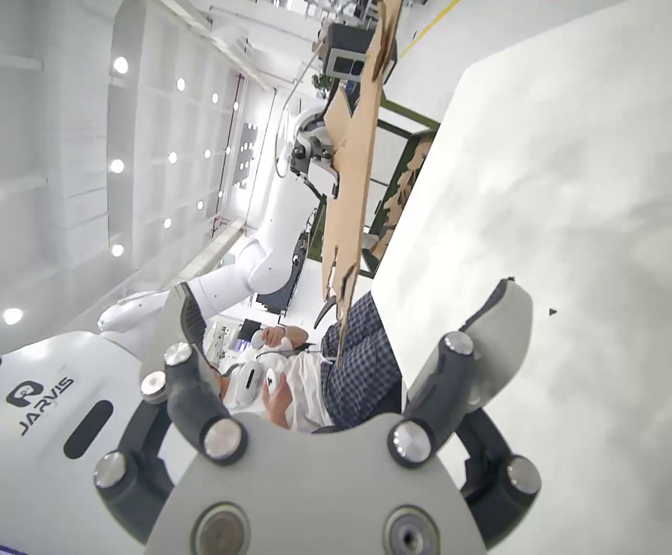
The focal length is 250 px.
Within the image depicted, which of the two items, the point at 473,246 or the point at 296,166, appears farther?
the point at 473,246

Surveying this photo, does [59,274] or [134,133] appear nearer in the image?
[59,274]

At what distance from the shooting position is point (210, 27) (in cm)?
391.8

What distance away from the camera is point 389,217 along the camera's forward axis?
3.869 feet

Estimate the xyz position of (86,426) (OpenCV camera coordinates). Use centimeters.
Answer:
(-27.4, 18.0, 26.3)

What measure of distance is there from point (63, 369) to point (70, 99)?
15.407 feet

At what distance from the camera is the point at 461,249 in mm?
406

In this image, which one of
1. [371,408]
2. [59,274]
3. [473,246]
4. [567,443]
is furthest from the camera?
[59,274]

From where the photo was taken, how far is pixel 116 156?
3.889 m

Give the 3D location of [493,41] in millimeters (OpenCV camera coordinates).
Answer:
(928, -1268, 1265)

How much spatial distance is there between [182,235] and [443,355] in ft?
22.375

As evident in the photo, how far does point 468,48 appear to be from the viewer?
1.492 metres

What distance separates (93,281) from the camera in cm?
401.0

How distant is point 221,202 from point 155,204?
7.156ft

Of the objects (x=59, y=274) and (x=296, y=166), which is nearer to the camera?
(x=296, y=166)

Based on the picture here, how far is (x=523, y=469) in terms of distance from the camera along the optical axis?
0.200ft

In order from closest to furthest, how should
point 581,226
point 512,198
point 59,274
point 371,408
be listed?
point 581,226
point 512,198
point 371,408
point 59,274

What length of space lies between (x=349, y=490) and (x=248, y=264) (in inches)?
20.35

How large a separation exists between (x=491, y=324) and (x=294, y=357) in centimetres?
100.1

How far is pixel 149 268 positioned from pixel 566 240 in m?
6.237

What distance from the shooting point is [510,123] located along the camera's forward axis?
0.356m

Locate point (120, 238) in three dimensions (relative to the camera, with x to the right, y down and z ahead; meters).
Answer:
(-3.724, -0.534, 4.376)

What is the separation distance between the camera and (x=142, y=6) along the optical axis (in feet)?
10.566
